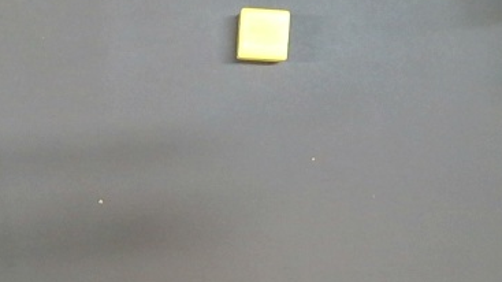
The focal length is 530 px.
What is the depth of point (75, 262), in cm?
61.8
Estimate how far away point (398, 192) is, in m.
0.60
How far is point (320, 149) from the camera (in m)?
0.59
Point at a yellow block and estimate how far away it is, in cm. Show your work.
Pixel: (263, 28)
Endpoints: (261, 61), (265, 8)
Apparent span = √((265 − 261)² + (61 − 8)²) = 53 px
True span ≈ 5.2 cm
Distance from the camera = focal length × true span ÷ apparent span = 530 × 5.2 ÷ 53 = 52.0 cm
